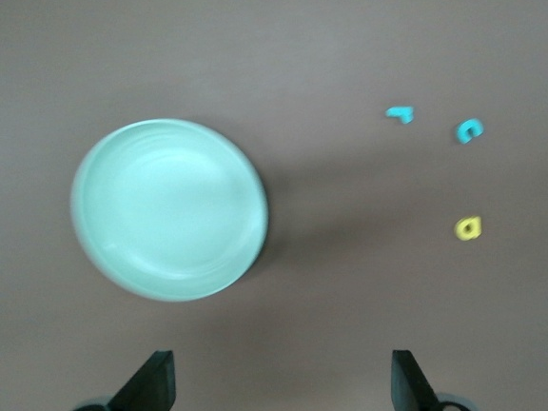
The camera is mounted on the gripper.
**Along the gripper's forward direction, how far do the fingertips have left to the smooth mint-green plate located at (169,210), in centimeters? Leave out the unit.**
25

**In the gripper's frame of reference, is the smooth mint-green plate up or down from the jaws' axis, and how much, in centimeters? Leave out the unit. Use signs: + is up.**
5

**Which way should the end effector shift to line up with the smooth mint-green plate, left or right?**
left

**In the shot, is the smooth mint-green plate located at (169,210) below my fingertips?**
no

